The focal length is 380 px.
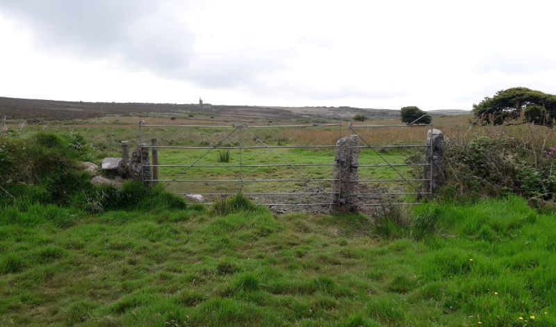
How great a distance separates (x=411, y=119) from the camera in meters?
32.2

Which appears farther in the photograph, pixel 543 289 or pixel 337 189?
pixel 337 189

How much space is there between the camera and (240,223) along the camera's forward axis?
7.22 metres

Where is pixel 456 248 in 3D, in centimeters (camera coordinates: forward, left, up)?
(560, -262, -124)

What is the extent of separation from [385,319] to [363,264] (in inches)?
62.9

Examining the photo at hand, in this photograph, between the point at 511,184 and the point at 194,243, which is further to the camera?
the point at 511,184

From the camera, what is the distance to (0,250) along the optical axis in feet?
19.4

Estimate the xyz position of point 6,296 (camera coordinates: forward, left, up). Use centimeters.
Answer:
(465, 330, -162)

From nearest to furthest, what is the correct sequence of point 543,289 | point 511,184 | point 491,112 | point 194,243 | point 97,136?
1. point 543,289
2. point 194,243
3. point 511,184
4. point 491,112
5. point 97,136

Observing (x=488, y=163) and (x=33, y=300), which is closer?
(x=33, y=300)

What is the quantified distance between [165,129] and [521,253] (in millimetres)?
32630

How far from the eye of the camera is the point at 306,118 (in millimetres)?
62938

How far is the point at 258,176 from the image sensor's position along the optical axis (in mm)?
12828

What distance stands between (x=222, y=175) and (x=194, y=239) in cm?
650

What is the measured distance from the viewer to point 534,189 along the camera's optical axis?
302 inches

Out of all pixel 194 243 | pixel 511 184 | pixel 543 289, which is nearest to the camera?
pixel 543 289

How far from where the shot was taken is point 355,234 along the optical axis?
7129 millimetres

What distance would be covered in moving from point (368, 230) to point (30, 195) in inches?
268

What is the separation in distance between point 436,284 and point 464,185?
174 inches

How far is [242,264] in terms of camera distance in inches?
215

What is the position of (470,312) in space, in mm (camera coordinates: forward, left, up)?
(4012, -2014, -1558)

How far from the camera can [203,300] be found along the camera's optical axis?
14.5 feet

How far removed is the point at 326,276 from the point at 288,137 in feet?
67.8
